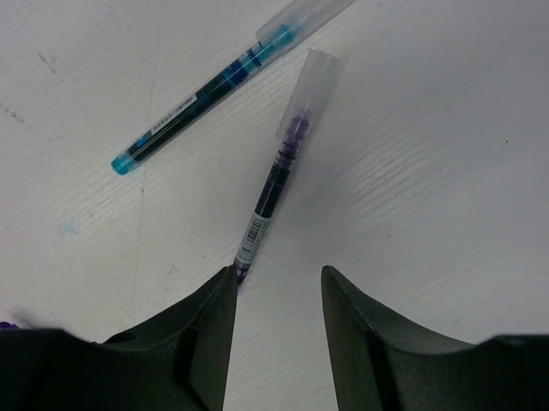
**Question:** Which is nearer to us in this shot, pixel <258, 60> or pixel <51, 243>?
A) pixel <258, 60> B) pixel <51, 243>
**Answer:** A)

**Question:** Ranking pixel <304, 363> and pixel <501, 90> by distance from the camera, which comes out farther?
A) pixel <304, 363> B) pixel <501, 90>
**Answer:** A)

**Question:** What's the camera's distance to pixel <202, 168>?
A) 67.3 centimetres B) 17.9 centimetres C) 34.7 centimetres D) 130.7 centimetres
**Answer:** B)

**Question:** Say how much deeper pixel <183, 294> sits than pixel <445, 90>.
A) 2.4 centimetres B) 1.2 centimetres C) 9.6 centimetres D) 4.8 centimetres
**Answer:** D)

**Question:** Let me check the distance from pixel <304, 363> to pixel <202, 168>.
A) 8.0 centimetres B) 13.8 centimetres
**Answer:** B)

